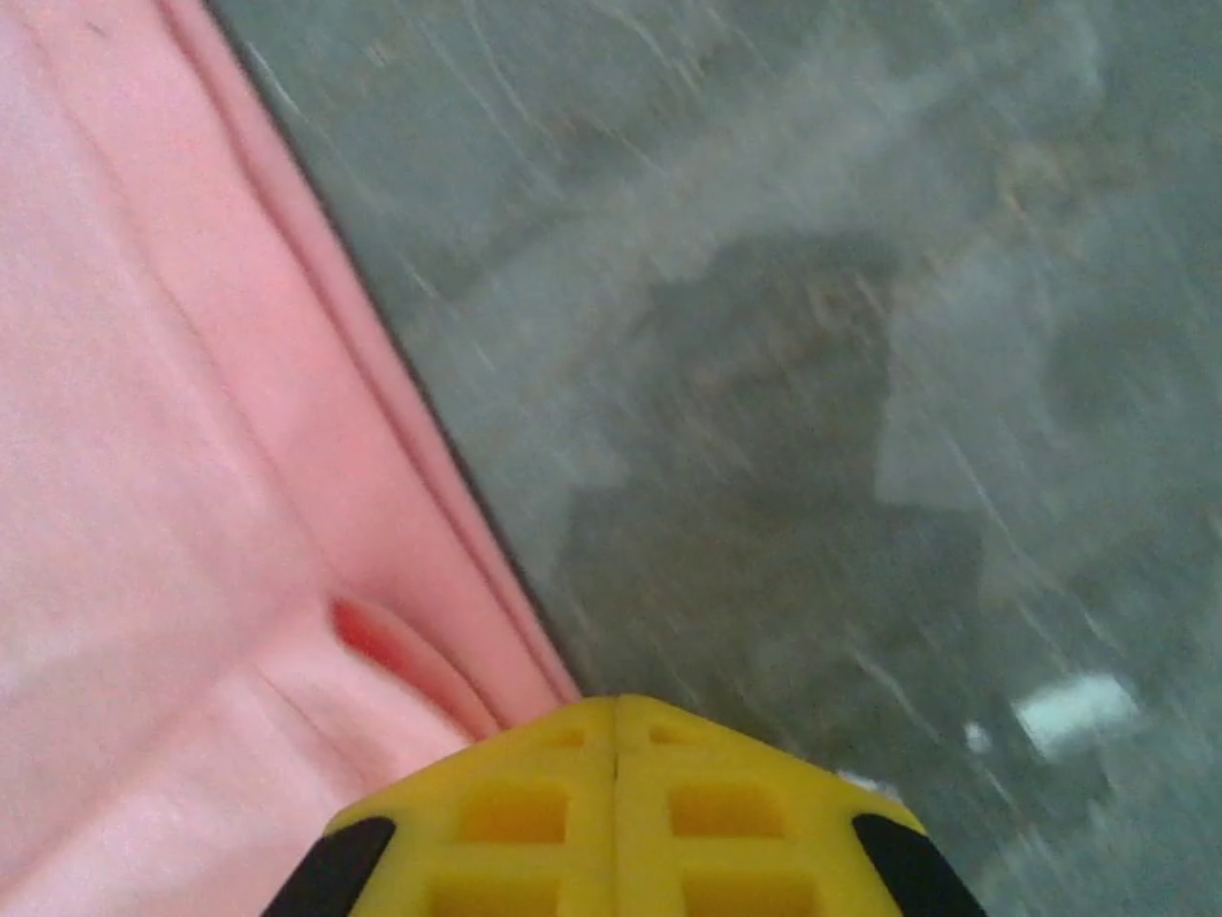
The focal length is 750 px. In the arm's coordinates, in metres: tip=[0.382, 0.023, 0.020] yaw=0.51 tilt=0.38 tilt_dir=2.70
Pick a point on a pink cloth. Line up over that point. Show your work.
Pink cloth: at (264, 606)
Where the gripper would land: (627, 721)
Gap right in the image ≈ -0.051 m
Gap up in the image ≈ 0.013 m
Image right, in the arm's axes = (cos(yaw), sin(yaw)) = (cos(0.51), sin(0.51)) = (0.873, 0.488)
Image up, in the arm's axes = (-sin(yaw), cos(yaw)) = (-0.488, 0.873)
Move = gap right * image right + gap up * image up = -0.051 * (0.873, 0.488) + 0.013 * (-0.488, 0.873) = (-0.051, -0.014) m
New position = tip + move = (0.382, 0.023) + (-0.051, -0.014) = (0.331, 0.009) m
Length of the move = sqrt((-0.051)^2 + (-0.014)^2) = 0.053 m
Lined up before the move (within 0.02 m)? 0.053 >= 0.02, so no
